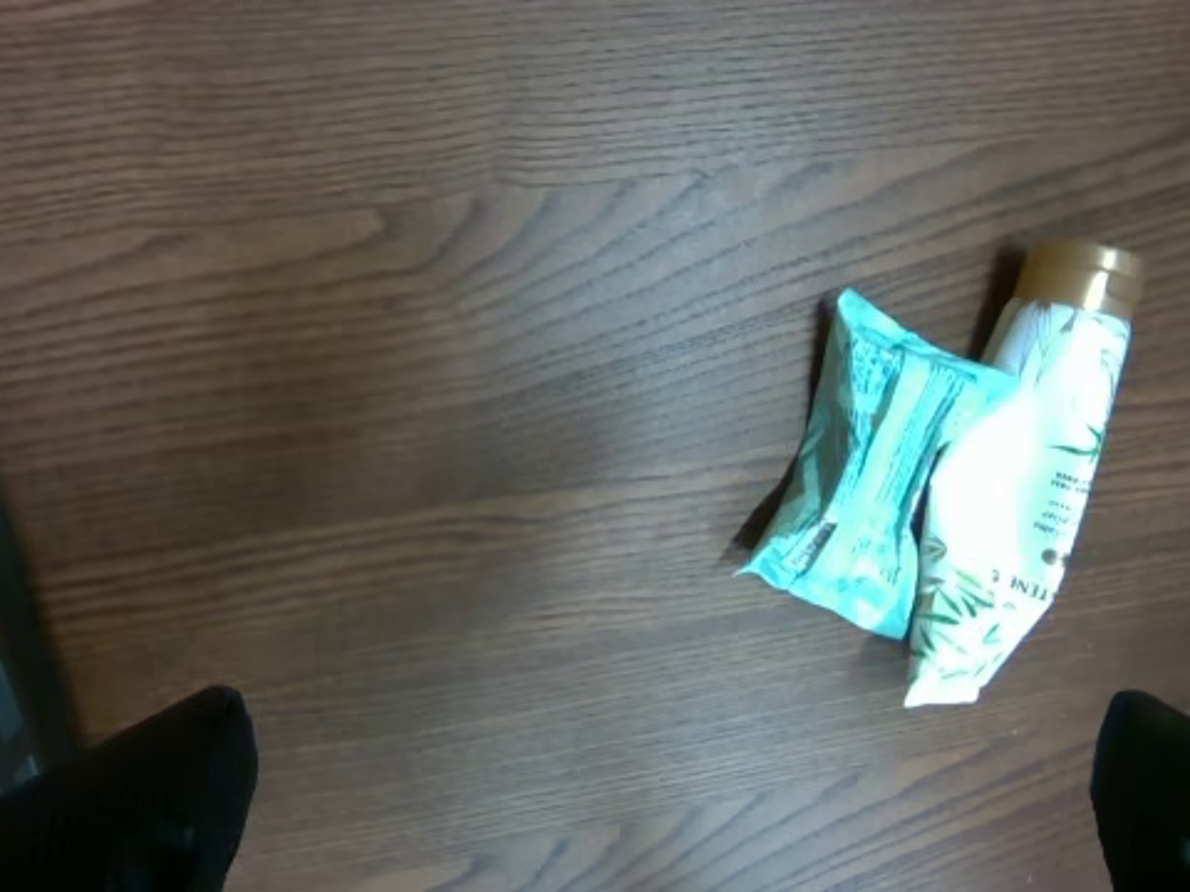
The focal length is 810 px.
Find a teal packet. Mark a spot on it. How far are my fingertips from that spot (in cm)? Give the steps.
Where the fingertips would meet: at (654, 733), depth ≈ 9.5 cm
Teal packet: at (898, 395), depth ≈ 32.3 cm
Forward = object depth - fingertip depth = 32.3 - 9.5 = 22.8 cm
Right of the fingertips ≈ 9.6 cm
Down from the fingertips ≈ -5.5 cm
Total distance = sqrt(forward^2 + right^2 + down^2) = sqrt(22.8^2 + 9.6^2 + (-5.5)^2) = 25.3 cm
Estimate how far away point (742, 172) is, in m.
0.338
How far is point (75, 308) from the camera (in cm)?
30.8
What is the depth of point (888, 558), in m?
0.341
